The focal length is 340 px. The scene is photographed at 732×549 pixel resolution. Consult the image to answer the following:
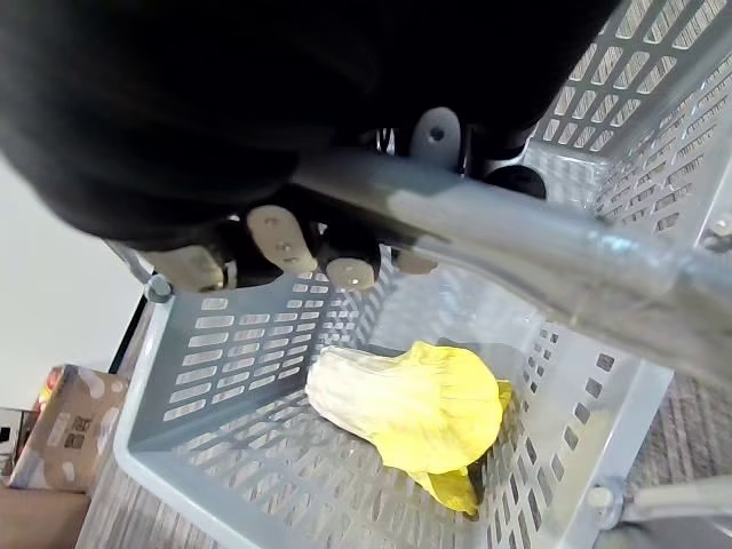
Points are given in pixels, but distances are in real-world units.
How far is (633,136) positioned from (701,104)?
0.333 ft

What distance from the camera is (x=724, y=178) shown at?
119 mm

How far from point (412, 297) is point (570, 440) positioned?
22.8 centimetres

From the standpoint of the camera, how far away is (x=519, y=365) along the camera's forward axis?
1.025 ft

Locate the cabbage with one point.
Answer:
[416,406]

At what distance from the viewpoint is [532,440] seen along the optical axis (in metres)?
0.204

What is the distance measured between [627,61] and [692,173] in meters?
0.123

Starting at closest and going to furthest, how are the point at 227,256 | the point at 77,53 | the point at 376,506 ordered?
1. the point at 77,53
2. the point at 227,256
3. the point at 376,506

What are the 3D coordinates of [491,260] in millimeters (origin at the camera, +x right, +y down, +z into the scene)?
(25, -5, 65)

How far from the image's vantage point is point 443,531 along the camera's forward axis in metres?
0.239

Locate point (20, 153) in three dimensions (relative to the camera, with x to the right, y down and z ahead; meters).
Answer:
(-0.051, -0.021, 0.052)

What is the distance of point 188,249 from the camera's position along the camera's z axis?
8.1 centimetres

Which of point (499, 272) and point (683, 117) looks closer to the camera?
point (499, 272)

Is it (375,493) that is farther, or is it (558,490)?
(375,493)

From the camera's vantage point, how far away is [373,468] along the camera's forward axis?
0.279m

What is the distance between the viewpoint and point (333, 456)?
0.269 metres

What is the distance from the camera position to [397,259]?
92 millimetres

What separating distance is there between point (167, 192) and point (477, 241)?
5.4cm
